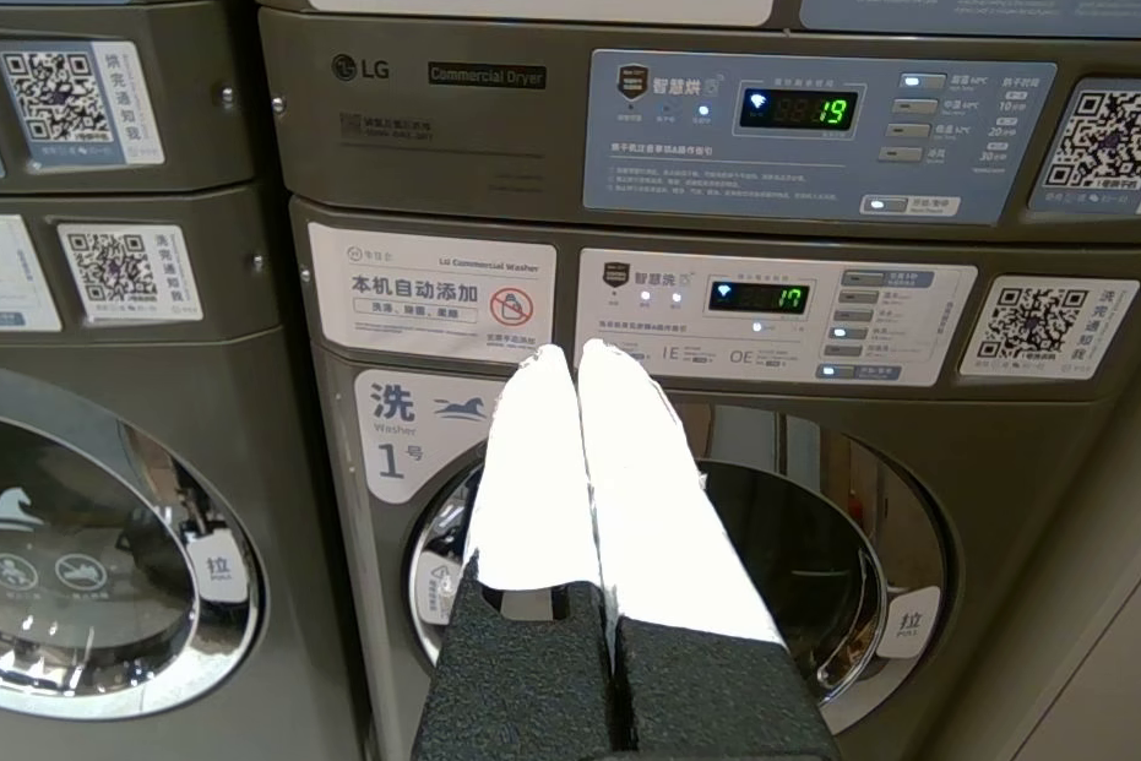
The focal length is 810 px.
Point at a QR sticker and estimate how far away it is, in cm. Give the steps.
Location: (1119, 123)
Endpoints: (1114, 188), (1116, 90)
Apparent size = √((1116 - 1114)² + (188 - 90)²) = 98 px
Real size ≈ 6.4 cm
Depth = focal length × real size / apparent size = 810 × 6.4 / 98 = 52.9 cm
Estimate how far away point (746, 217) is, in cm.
53.9
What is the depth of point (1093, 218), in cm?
53.4
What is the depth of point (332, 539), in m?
0.88
